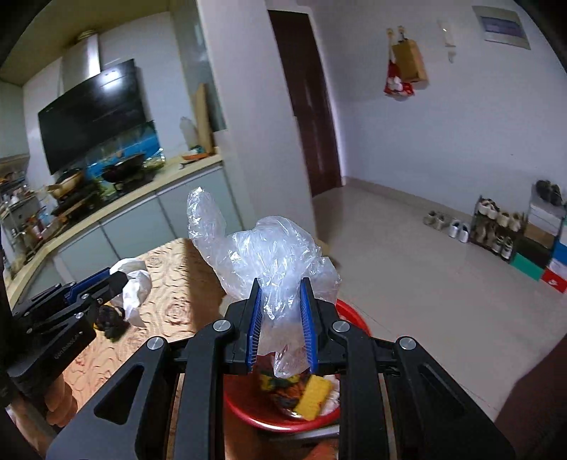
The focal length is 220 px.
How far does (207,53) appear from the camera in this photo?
0.637 meters

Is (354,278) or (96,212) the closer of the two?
(96,212)

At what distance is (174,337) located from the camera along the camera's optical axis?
0.903 feet

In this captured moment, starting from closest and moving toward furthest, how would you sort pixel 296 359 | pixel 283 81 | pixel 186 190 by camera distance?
1. pixel 296 359
2. pixel 283 81
3. pixel 186 190

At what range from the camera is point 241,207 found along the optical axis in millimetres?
1144

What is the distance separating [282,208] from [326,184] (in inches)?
54.40

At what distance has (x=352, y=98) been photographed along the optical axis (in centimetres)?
172.3

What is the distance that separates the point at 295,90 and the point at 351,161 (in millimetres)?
956

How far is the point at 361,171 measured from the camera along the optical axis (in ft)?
6.979

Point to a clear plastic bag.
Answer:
[262, 248]

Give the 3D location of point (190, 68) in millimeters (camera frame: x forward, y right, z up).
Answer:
(1012, -587, 1049)

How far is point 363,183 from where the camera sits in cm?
216.9

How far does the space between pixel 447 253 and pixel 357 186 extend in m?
1.331

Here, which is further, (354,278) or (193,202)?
(354,278)

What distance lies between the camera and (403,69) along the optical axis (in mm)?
1059

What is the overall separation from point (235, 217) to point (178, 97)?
1.026 m

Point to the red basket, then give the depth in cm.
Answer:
(248, 412), 18.0 cm

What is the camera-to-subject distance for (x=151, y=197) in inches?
37.61

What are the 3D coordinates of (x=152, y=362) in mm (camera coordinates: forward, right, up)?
(53, -43, -43)
